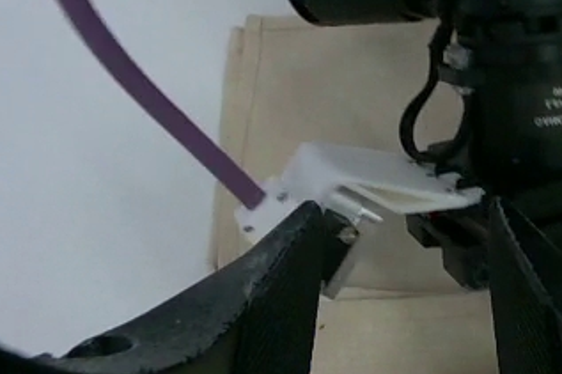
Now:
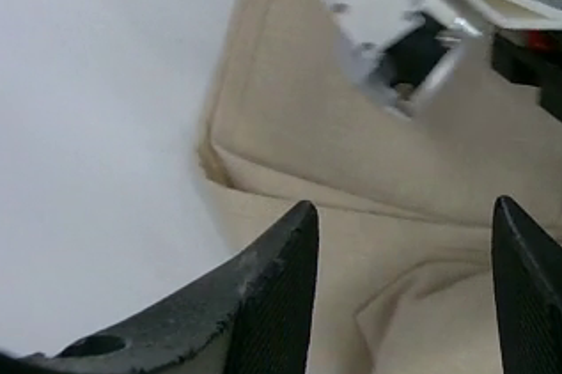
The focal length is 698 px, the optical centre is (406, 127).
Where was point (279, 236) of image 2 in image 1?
on the gripper
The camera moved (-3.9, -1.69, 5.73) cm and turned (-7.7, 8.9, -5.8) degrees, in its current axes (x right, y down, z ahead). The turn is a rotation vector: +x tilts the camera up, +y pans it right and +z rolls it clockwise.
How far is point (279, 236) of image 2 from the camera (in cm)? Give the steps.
Same point in image 1: it moves with the camera, so can't triangulate
Depth by eye ~ 12.4 cm
